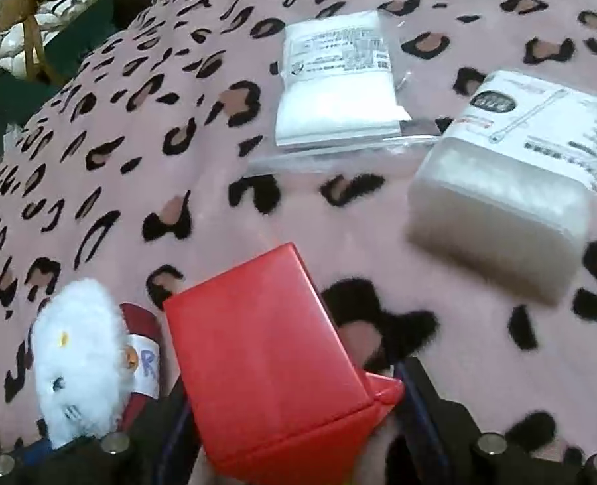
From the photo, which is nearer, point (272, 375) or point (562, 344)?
point (272, 375)

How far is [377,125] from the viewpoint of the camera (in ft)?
0.556

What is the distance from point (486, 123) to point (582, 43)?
0.133 m

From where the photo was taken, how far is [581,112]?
114 millimetres

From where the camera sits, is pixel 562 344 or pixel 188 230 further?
pixel 188 230

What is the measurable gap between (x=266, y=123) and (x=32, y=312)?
185 millimetres

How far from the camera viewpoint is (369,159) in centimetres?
17.5

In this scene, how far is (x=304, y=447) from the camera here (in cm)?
7.9

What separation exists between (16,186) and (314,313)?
0.356 m

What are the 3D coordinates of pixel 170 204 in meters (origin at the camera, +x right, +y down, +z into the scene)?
(-0.069, -0.020, 0.211)

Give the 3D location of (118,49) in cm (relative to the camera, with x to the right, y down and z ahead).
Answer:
(-20.7, -22.3, 39.8)

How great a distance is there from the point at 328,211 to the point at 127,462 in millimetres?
125

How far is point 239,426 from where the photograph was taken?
8.1 centimetres

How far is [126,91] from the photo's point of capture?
12.14 inches

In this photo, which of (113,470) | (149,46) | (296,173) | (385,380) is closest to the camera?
(113,470)

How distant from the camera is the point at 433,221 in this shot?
0.134 m

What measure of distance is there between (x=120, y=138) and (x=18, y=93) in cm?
82.9

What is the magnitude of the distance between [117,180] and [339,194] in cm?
15.2

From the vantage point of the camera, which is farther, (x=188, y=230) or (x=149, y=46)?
(x=149, y=46)

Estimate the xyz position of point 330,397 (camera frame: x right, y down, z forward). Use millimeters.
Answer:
(7, 33, 81)

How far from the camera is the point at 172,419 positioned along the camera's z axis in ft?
0.275

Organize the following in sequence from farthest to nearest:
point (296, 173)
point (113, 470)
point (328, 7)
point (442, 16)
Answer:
point (328, 7) → point (442, 16) → point (296, 173) → point (113, 470)

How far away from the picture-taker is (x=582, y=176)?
102 mm
